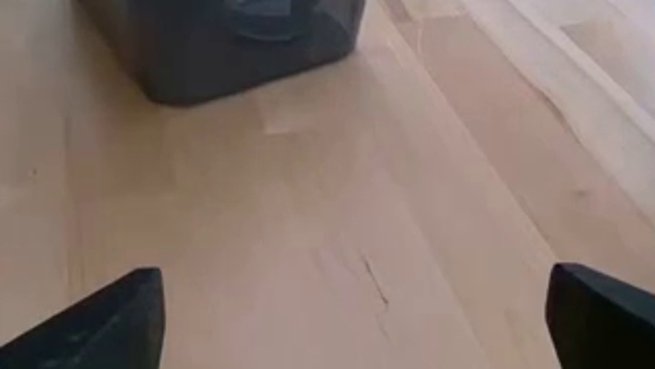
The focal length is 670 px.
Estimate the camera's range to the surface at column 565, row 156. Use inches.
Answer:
12.4
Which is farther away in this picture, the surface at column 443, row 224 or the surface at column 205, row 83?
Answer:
surface at column 205, row 83
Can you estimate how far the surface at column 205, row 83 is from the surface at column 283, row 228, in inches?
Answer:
3.8
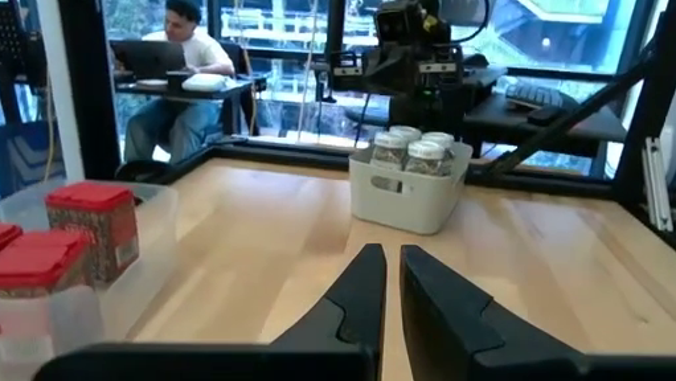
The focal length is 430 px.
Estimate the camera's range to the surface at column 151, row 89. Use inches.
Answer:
86.7
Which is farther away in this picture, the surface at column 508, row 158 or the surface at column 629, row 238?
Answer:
surface at column 508, row 158
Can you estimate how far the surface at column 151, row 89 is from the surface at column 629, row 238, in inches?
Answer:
86.6
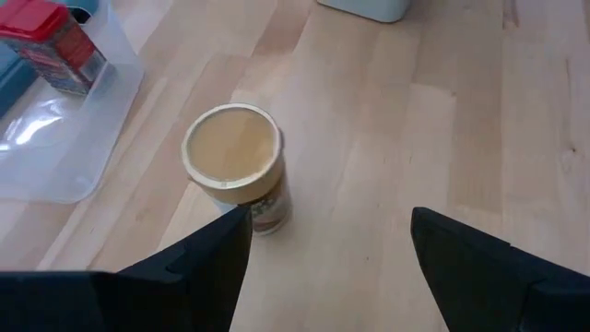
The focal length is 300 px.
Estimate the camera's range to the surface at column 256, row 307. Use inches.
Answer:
9.3
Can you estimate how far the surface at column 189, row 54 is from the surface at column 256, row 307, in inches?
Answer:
11.6
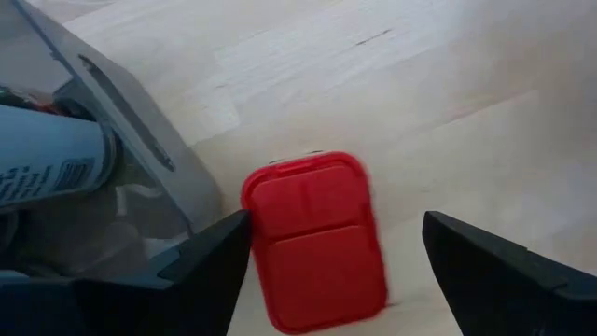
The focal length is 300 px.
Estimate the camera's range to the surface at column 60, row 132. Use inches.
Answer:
5.2
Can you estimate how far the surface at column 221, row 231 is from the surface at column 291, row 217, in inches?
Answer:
1.2
